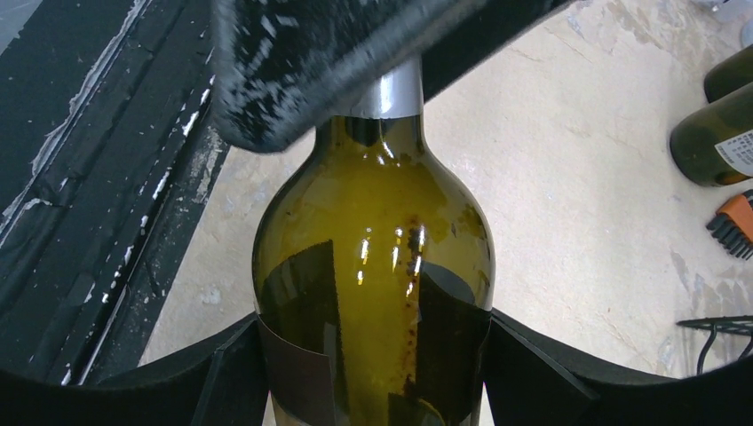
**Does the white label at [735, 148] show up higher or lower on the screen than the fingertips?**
Higher.

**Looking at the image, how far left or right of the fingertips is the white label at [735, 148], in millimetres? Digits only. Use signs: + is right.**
292

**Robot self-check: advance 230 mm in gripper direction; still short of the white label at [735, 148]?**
No.

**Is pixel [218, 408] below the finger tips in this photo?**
Yes.

